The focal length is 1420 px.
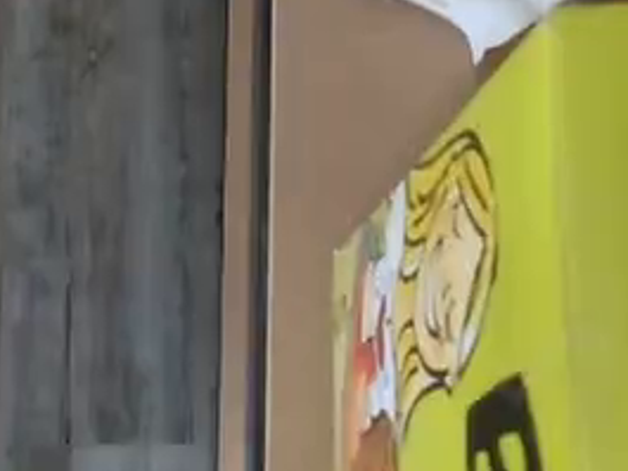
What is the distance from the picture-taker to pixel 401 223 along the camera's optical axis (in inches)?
9.21

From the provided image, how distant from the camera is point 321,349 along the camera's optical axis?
0.985 ft

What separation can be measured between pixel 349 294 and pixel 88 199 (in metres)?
0.778

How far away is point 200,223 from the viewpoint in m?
1.040

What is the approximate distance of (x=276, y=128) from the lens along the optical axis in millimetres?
311

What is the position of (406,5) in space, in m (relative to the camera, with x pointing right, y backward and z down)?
(0.021, -0.318, -0.052)

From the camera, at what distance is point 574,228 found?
15.4 centimetres

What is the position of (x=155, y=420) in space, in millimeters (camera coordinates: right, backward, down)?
(-111, -1008, 128)

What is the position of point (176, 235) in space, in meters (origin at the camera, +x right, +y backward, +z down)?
(-0.100, -1.037, 0.000)

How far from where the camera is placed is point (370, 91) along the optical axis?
12.34 inches

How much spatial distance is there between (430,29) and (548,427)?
0.176 meters

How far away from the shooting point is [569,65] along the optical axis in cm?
15.7

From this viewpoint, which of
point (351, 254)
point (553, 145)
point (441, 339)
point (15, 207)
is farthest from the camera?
point (15, 207)

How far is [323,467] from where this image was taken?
0.968ft

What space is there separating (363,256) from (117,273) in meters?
0.777

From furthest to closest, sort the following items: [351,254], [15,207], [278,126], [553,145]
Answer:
[15,207] → [278,126] → [351,254] → [553,145]

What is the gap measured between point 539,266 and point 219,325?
0.874 m

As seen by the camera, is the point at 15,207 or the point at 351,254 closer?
the point at 351,254

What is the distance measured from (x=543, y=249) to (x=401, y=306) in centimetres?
7.0

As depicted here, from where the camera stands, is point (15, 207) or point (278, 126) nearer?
point (278, 126)

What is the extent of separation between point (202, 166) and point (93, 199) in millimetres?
83

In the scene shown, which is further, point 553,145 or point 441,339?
point 441,339

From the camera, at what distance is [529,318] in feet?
0.524
